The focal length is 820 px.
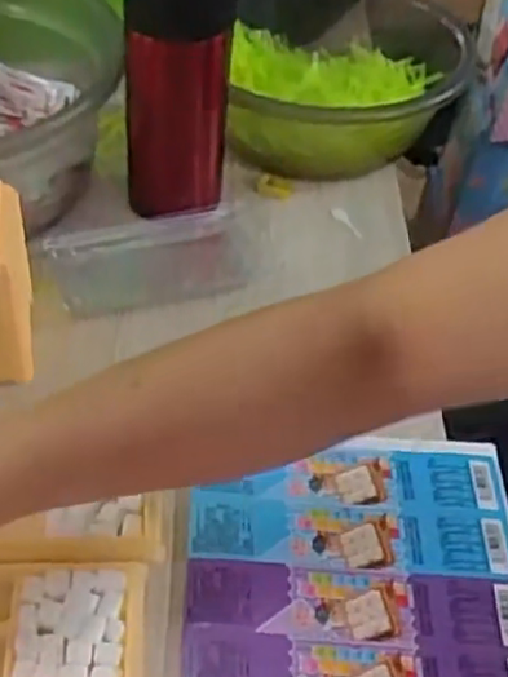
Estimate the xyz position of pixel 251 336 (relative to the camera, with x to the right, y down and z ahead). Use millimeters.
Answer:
(-2, 0, 360)

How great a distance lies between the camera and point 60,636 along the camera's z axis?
36.8cm

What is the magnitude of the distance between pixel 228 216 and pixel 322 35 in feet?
1.11

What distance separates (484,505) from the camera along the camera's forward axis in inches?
18.14

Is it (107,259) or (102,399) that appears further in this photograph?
(107,259)

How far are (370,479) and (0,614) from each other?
0.21 meters

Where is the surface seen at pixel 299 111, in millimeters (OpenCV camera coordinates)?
(30, -155, 615)

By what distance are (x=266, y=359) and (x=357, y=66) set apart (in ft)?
1.50

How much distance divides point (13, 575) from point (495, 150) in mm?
557

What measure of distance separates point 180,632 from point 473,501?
183 millimetres

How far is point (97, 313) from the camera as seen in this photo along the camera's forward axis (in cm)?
54.1

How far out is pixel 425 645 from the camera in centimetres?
39.3

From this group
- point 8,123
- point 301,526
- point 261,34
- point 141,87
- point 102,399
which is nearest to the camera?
point 102,399

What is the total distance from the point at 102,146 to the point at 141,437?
0.43 m

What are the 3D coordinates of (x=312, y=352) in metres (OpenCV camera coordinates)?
(0.024, 0.007, 0.349)

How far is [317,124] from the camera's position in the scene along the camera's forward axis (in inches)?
24.46

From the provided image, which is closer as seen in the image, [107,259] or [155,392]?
[155,392]

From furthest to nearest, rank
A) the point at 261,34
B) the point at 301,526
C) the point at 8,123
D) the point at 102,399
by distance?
the point at 261,34 > the point at 8,123 > the point at 301,526 > the point at 102,399

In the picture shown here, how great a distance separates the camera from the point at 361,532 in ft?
1.43

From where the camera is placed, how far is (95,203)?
62.1 centimetres

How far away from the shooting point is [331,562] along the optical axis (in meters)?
0.42

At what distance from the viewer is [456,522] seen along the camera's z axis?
0.45 m

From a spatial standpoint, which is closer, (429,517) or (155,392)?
(155,392)
